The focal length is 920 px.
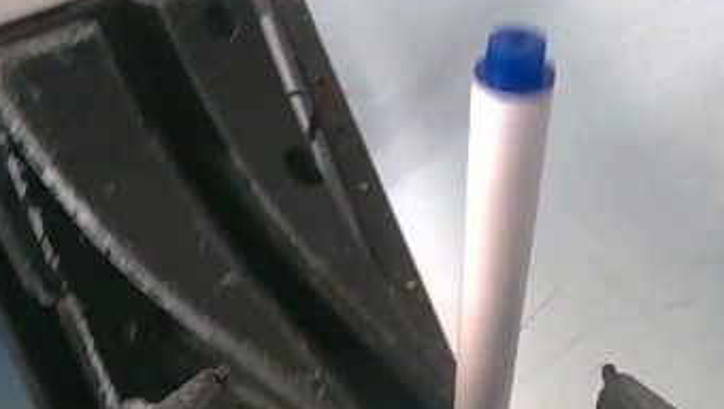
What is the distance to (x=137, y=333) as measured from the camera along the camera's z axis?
0.19m

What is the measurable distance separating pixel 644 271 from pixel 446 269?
4.80 inches

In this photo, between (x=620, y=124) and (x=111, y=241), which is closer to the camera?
(x=111, y=241)

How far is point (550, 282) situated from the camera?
1.605 ft

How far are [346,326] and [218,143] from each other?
0.04m

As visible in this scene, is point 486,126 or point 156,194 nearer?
point 486,126

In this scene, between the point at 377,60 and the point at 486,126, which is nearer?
the point at 486,126

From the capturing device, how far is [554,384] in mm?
454

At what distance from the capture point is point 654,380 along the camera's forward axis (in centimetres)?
42.5

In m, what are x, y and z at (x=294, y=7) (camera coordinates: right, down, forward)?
(-0.054, -0.163, 0.788)

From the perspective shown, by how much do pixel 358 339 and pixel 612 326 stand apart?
1.013 feet

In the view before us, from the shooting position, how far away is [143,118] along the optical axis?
7.21 inches

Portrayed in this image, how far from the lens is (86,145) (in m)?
0.17

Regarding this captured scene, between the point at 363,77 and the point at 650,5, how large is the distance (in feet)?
0.71

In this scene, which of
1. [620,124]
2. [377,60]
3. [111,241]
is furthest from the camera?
[377,60]

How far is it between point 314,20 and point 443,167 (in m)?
0.23

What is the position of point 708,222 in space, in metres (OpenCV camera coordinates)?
(0.176, 0.009, 0.455)

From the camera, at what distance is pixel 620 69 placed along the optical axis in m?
0.54

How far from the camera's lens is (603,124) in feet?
1.73

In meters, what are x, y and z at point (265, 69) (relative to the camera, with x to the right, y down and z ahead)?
(-0.019, -0.027, 0.189)

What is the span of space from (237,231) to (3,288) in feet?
0.16

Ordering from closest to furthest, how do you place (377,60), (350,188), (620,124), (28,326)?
1. (28,326)
2. (620,124)
3. (350,188)
4. (377,60)

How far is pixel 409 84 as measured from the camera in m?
0.65
